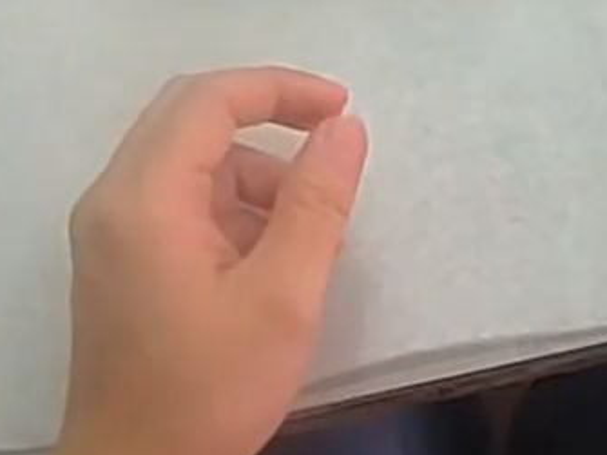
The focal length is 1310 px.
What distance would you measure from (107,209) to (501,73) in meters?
0.138

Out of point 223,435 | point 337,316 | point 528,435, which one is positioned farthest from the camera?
point 528,435

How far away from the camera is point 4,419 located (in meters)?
0.370

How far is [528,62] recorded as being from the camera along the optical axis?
0.395 meters

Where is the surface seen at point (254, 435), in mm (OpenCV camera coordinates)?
(-12, 51, 326)

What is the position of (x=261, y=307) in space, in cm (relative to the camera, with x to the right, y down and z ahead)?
(-1.0, 1.9, 32.0)

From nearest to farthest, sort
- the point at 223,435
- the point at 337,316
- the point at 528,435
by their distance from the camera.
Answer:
the point at 223,435
the point at 337,316
the point at 528,435

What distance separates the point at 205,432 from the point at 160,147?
6.9 cm

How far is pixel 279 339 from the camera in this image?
1.053 ft

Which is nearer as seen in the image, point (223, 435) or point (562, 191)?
point (223, 435)

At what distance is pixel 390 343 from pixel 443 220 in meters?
0.042

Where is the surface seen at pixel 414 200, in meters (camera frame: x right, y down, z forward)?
(0.032, -0.008, 0.380)

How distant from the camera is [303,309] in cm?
32.4

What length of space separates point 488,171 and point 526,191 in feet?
0.042

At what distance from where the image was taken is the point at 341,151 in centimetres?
34.1

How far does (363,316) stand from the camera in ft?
1.196

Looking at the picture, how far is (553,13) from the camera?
1.313 feet

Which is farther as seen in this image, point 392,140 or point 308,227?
point 392,140

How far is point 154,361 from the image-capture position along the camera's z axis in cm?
31.5

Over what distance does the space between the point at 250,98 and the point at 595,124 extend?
113 mm

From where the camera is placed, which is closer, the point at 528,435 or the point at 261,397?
the point at 261,397

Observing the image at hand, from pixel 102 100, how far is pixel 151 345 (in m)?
0.107

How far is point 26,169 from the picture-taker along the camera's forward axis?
38.7cm
